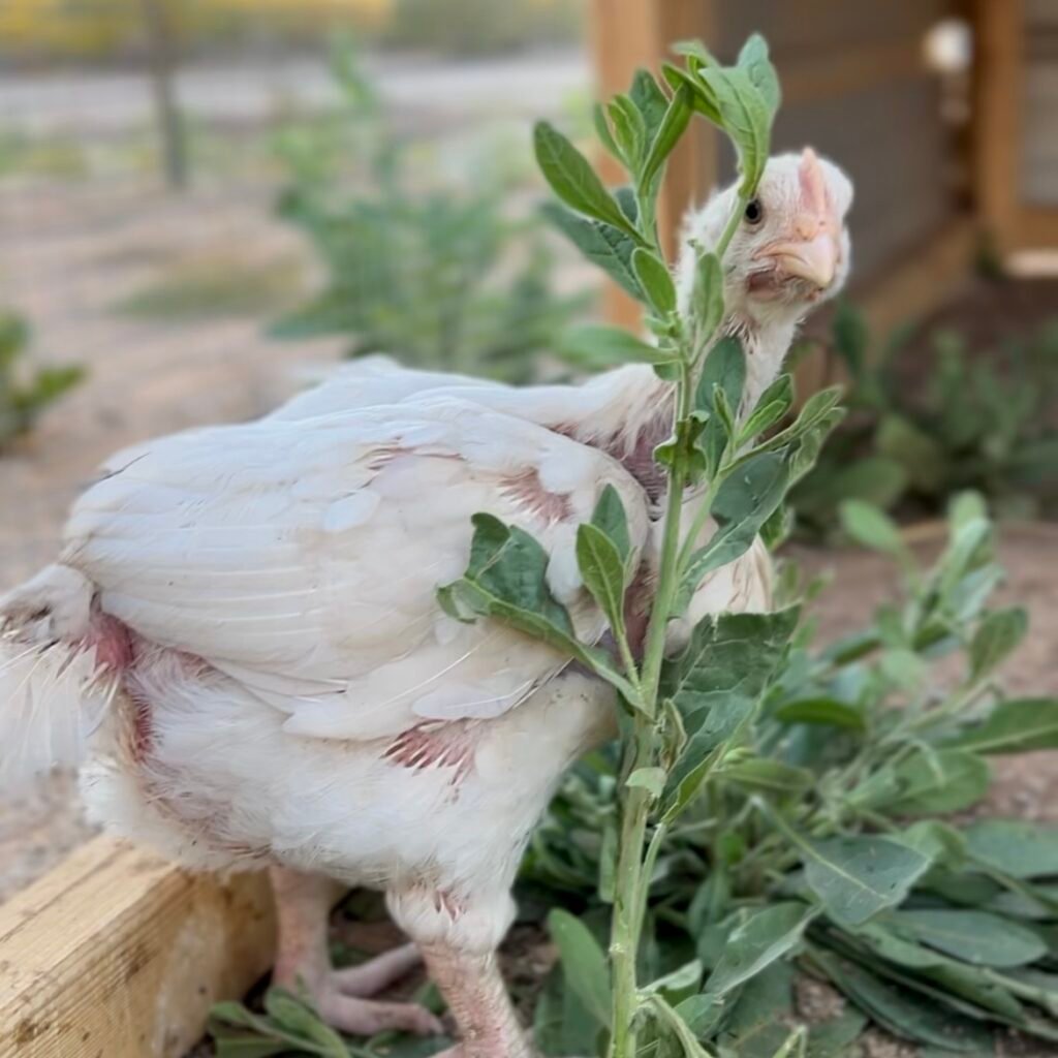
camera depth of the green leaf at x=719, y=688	64.3 centimeters
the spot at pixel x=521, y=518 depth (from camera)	65.2 centimeters
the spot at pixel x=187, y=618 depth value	65.4 centimeters
